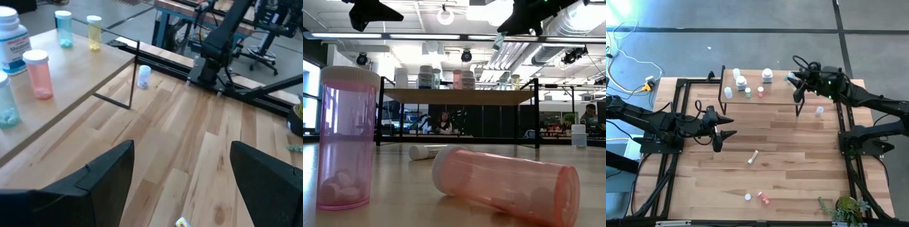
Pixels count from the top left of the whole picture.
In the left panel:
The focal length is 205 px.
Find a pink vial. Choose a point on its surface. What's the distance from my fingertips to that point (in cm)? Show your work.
Where the fingertips would meet: at (186, 150), depth ≈ 11.0 cm
Pink vial: at (39, 74), depth ≈ 25.5 cm
Ahead = object depth - fingertip depth = 25.5 - 11.0 = 14.5 cm
Right of the fingertips ≈ -17.2 cm
Down from the fingertips ≈ -7.0 cm
Total distance = sqrt(ahead^2 + right^2 + down^2) = sqrt(14.5^2 + (-17.2)^2 + (-7.0)^2) = 23.6 cm
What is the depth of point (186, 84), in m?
0.673
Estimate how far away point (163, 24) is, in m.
1.652
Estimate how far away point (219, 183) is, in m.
0.410
